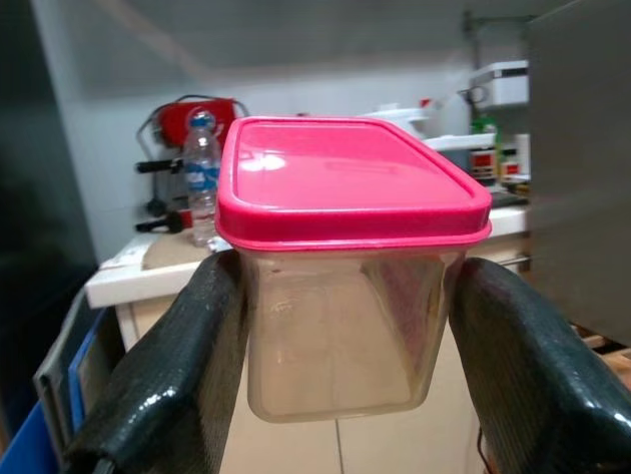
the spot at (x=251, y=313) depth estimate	97 mm.
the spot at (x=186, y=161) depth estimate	691 mm.
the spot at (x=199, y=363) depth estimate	60 mm.
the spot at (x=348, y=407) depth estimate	121 mm.
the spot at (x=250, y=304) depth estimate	95 mm.
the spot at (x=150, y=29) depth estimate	970 mm.
